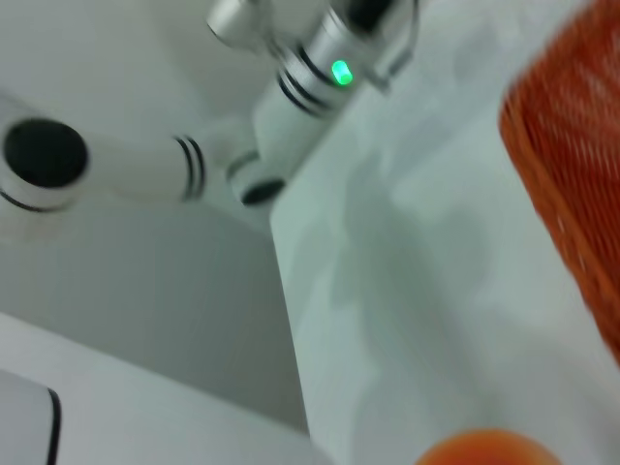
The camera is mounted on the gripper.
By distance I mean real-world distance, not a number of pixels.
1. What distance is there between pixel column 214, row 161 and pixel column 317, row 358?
0.253 meters
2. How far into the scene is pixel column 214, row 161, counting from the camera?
0.519 meters
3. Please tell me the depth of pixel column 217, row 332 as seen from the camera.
1.052 meters
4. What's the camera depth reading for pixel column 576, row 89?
0.352 meters
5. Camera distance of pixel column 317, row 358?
0.642 meters
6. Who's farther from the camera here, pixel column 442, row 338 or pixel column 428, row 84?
pixel column 428, row 84
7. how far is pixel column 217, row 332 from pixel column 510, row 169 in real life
0.696 meters
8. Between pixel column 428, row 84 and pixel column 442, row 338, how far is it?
0.276 meters
